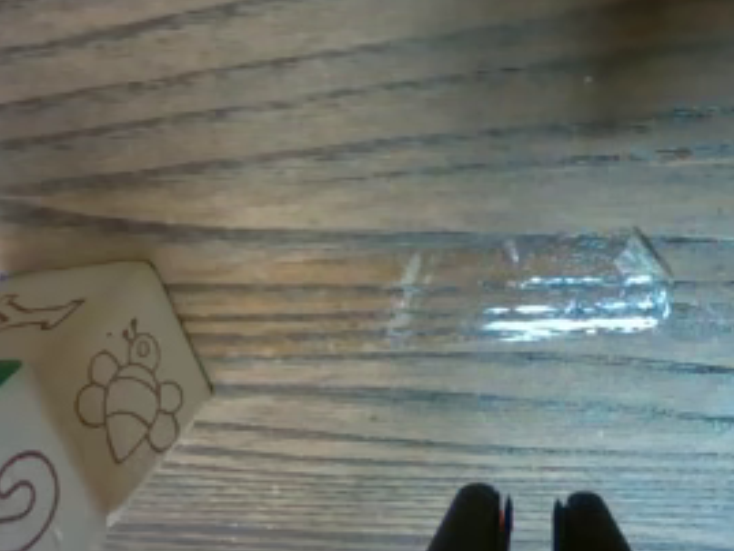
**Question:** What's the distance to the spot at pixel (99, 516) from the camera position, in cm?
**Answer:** Roughly 13.8 centimeters.

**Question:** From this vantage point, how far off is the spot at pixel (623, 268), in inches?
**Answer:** I'd say 4.9 inches.

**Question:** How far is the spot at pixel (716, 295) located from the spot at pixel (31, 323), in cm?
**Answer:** They're about 10.1 centimeters apart.

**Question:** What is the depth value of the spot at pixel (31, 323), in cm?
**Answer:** Close to 14.4 centimeters.

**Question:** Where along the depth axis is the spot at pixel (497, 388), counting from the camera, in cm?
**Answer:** I'd say 14.5 centimeters.

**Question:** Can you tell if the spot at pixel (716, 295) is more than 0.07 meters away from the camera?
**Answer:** yes

